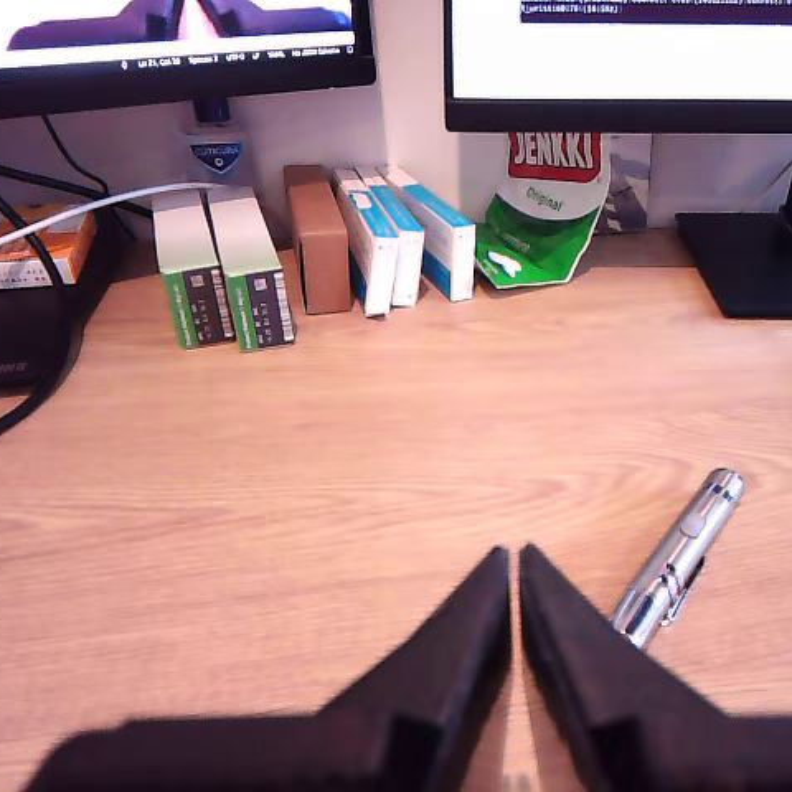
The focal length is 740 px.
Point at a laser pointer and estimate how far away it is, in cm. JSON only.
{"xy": [678, 553], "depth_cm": 29.5}
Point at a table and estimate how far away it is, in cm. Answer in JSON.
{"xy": [362, 462], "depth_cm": 35.7}
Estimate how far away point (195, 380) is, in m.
0.42
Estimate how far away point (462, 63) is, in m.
0.45
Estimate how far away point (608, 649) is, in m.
0.09
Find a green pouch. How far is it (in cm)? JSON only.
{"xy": [545, 205], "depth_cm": 56.2}
